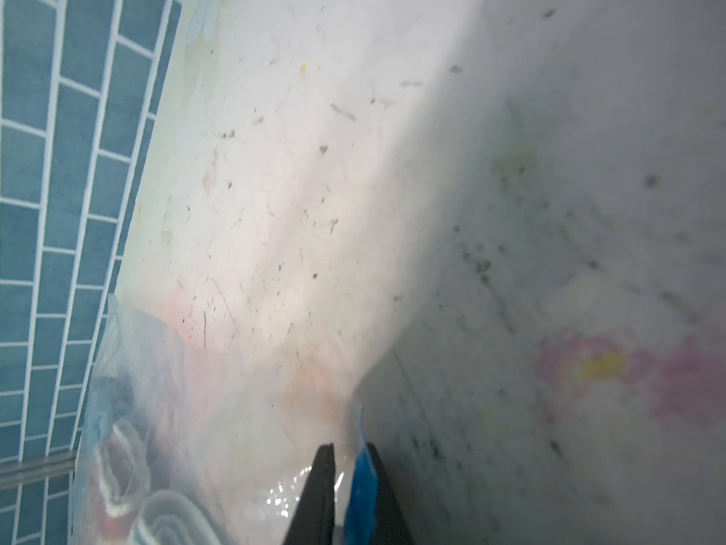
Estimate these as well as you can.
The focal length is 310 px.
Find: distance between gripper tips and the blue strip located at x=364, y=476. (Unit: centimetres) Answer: Close to 1.7 cm.
